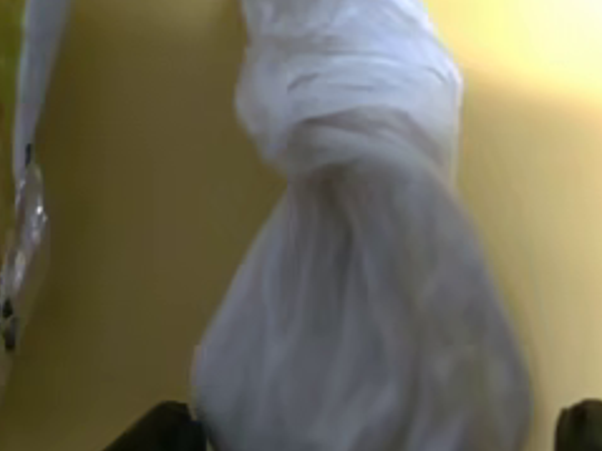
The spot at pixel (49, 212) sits 11.4 cm from the camera.
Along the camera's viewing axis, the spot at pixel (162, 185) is 11.5 cm out.
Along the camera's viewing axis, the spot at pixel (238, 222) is 11.4 cm out.
